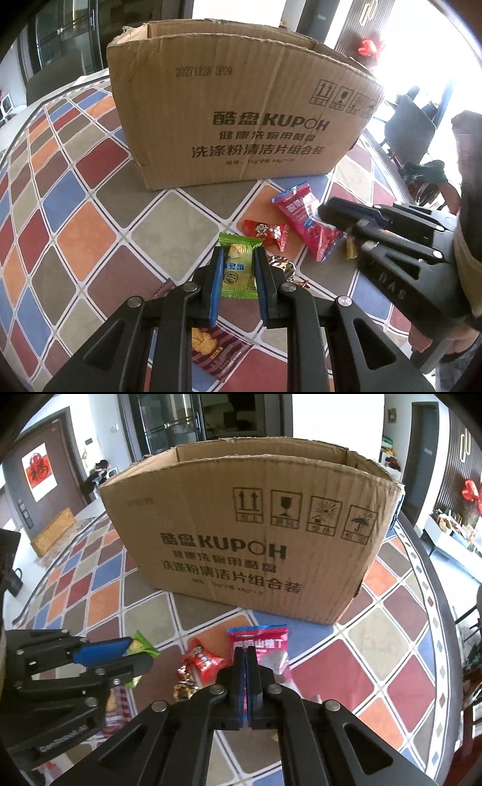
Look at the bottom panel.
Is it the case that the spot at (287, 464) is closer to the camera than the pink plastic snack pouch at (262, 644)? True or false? true
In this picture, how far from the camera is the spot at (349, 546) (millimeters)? 98 mm
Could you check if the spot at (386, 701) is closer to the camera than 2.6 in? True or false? false
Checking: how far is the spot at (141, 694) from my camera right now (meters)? 0.145 m
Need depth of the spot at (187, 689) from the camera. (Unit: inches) 5.3 in
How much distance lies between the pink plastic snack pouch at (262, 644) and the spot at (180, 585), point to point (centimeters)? 10.8 cm
